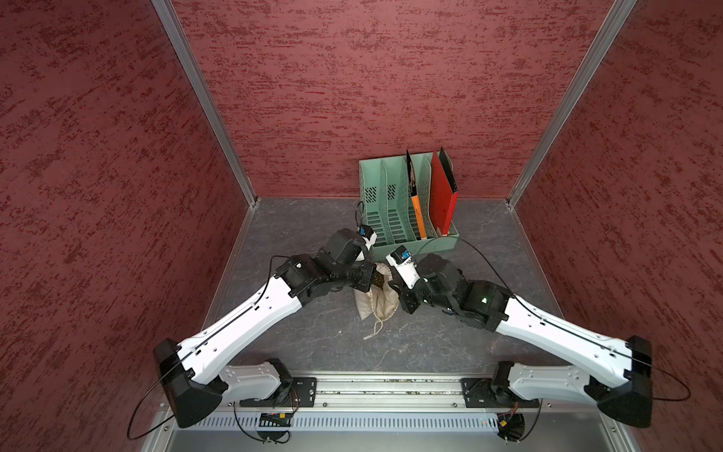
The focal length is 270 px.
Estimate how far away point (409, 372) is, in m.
0.80
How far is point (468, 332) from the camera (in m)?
0.87
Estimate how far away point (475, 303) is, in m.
0.50
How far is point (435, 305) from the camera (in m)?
0.57
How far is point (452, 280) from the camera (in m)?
0.51
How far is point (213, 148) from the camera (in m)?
0.97
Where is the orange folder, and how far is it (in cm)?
(410, 167), 90.7 cm
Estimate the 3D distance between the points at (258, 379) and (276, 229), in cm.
64.7
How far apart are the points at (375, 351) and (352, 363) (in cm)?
7.7
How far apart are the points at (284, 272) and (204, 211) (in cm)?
62.0
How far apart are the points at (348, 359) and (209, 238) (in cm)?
62.8
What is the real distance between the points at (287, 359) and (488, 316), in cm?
61.5
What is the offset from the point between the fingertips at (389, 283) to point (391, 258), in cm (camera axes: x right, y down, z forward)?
-0.1, -7.7, -9.3
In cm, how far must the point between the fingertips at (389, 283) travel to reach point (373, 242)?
13.1
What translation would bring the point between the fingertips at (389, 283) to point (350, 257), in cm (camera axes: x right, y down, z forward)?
-8.9, -9.1, -18.1
